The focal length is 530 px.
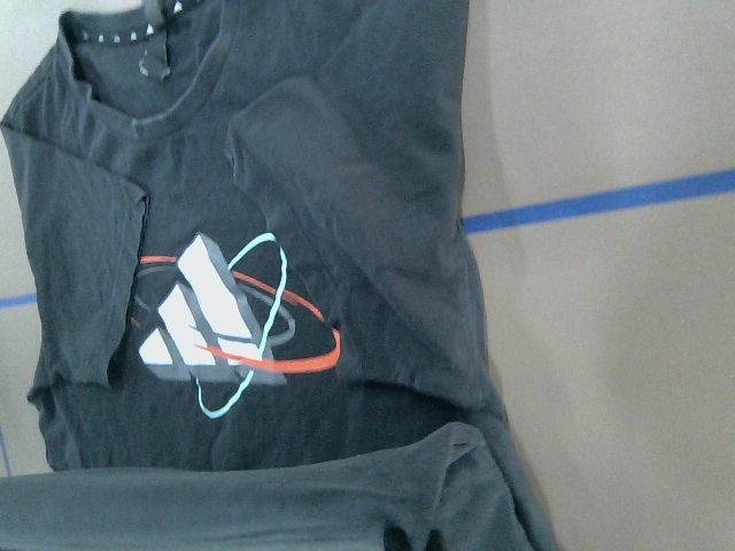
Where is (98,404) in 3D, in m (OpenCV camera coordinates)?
(-0.256, 0.124, 0.501)

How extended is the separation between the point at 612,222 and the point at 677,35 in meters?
0.086

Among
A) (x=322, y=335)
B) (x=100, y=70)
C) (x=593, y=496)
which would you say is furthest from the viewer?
(x=100, y=70)

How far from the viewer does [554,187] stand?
268 mm

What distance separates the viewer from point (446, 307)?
0.294 meters

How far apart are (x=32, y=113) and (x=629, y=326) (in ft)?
1.731

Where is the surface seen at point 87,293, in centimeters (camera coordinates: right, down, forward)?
(-25.9, 1.8, 48.9)

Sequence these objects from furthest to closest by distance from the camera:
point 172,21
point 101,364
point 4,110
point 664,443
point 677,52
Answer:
point 4,110 → point 101,364 → point 172,21 → point 664,443 → point 677,52

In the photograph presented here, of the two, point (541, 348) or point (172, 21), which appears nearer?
point (541, 348)

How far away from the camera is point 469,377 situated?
29.9 centimetres

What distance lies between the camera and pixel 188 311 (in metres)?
0.422

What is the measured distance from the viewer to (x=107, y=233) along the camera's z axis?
462 millimetres

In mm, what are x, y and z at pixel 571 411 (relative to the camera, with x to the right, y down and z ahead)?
(106, 72, 279)

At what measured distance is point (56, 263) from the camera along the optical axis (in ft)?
1.653

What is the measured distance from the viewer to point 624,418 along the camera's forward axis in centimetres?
26.7

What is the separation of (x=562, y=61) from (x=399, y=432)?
0.229 m

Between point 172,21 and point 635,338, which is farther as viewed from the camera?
point 172,21

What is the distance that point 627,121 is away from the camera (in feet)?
0.812

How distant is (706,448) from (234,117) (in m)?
0.334

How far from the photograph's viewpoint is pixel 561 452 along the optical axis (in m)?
0.285

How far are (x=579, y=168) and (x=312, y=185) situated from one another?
15.3 centimetres

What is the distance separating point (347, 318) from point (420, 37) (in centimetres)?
17.0

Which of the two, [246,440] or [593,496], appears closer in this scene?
[593,496]
